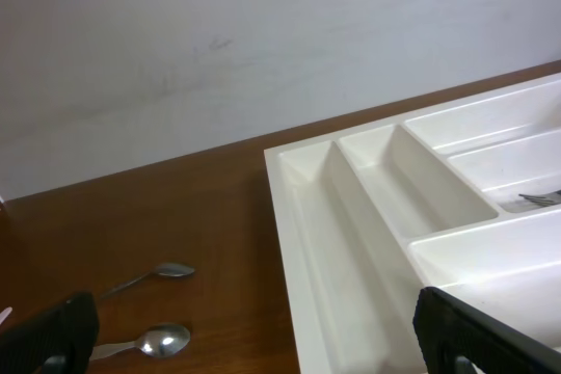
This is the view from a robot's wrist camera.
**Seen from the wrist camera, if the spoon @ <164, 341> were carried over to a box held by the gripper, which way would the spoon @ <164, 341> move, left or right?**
Right

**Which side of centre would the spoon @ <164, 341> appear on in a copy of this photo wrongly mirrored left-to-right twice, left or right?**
Left

